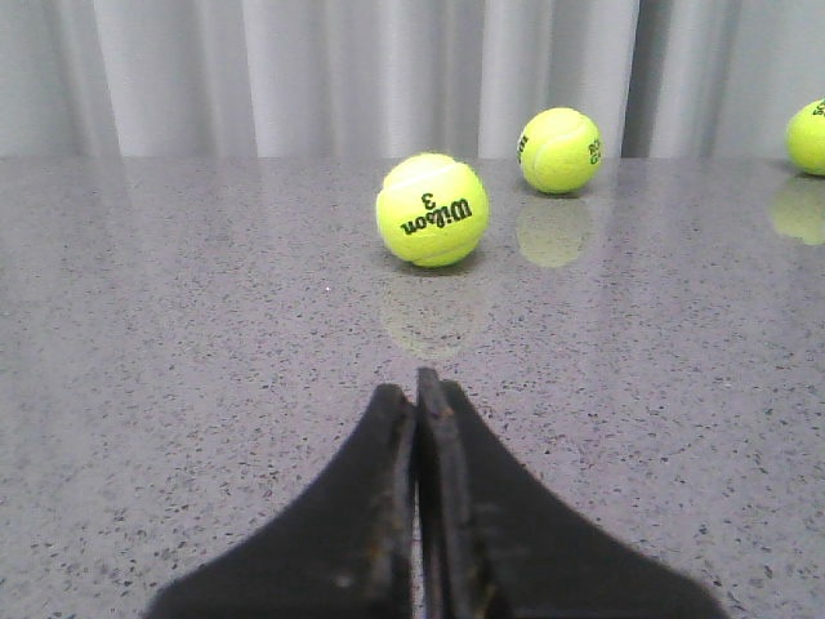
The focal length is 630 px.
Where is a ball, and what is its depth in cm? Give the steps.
Location: (431, 203)
Edges: (375, 210), (487, 210)
Span in the image = 487 - 375 = 112 px
Actual span ≈ 6.7 cm
Depth = focal length × actual span / span in the image = 630 × 6.7 / 112 = 37.7 cm
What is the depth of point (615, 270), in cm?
38.3
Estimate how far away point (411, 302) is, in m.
0.348
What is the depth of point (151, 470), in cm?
22.9
